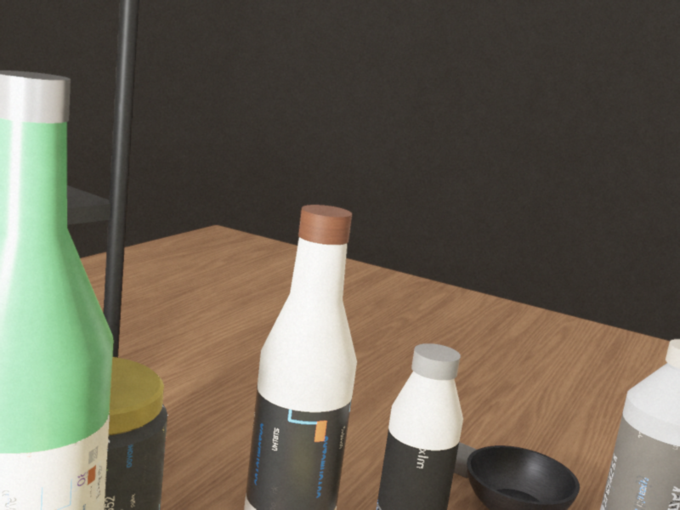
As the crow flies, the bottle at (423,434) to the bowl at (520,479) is 173 mm.
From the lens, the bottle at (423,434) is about 526 mm away.
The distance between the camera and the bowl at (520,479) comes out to 659 mm.
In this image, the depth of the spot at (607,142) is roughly 2559 mm.
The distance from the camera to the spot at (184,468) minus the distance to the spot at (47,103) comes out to 301 mm.
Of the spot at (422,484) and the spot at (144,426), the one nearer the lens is the spot at (144,426).
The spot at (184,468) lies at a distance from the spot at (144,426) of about 190 mm.
